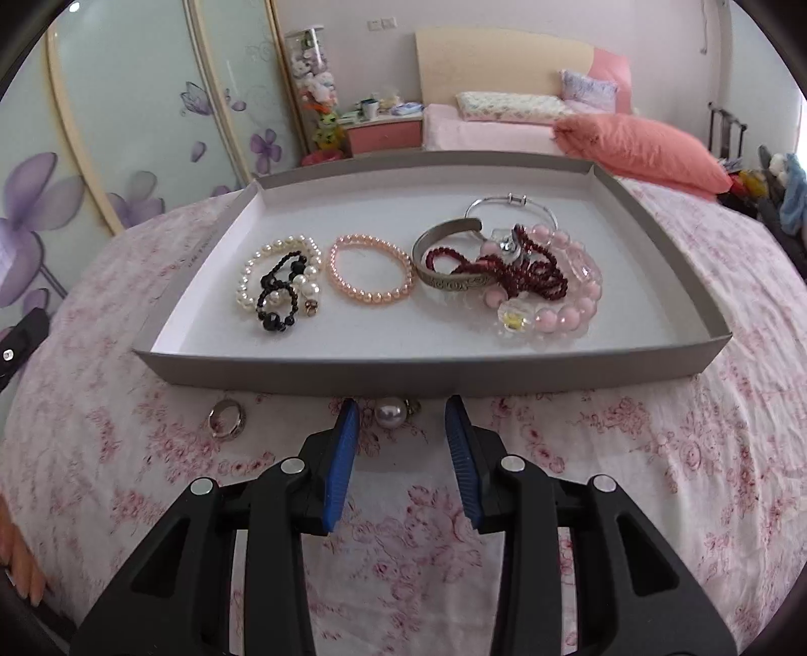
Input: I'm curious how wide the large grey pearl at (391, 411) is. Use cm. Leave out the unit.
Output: 1.3
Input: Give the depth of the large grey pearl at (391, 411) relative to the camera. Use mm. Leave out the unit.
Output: 122
